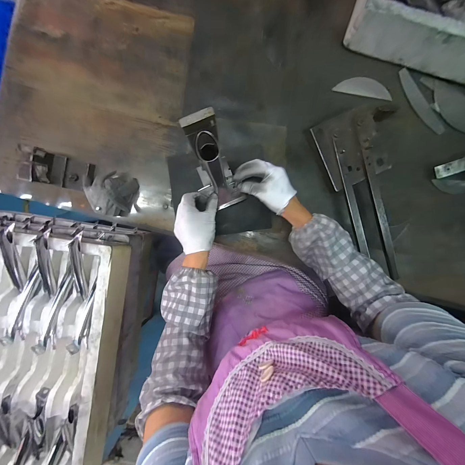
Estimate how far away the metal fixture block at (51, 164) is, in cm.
40.3
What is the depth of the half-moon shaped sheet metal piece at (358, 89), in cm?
41.7
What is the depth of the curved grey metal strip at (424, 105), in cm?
42.1
